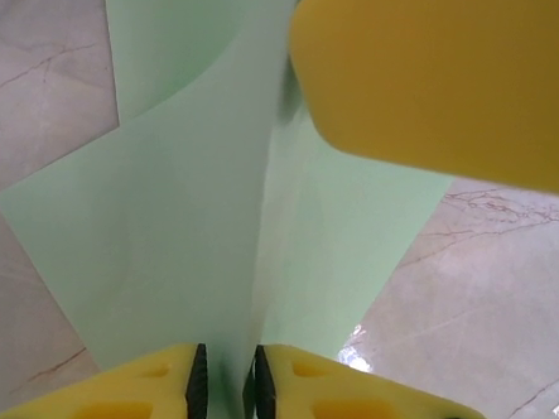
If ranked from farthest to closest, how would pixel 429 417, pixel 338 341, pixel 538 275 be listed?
pixel 538 275 > pixel 338 341 > pixel 429 417

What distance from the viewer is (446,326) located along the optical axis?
0.126 meters

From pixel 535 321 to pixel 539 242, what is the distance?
0.067 ft

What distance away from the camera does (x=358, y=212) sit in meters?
0.112

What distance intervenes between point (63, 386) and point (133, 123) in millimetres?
51

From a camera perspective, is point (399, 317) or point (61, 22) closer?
point (61, 22)

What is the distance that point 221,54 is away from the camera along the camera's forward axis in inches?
3.79

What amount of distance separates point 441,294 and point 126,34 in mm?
93

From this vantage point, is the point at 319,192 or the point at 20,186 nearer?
the point at 20,186

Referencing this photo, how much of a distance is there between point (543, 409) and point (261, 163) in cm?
10.4

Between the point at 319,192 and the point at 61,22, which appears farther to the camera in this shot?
the point at 319,192

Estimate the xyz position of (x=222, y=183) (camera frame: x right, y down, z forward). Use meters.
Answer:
(-0.011, -0.005, 0.097)

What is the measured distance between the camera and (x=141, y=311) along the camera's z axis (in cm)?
9.3

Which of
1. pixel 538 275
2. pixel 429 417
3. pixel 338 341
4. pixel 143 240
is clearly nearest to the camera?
pixel 429 417

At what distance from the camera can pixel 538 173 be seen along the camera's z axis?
0.035 m

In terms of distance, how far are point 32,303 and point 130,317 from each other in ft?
0.059

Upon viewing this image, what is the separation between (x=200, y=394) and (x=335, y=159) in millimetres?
55

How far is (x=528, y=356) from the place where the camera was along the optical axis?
138 mm

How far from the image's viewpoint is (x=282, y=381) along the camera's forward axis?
7.5 centimetres

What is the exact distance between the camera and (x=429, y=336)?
0.124m

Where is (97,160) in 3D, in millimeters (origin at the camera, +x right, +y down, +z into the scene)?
(-34, -9, 89)

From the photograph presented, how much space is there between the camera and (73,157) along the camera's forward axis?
88mm

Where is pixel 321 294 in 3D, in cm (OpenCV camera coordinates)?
(0.9, 1.8, 11.0)
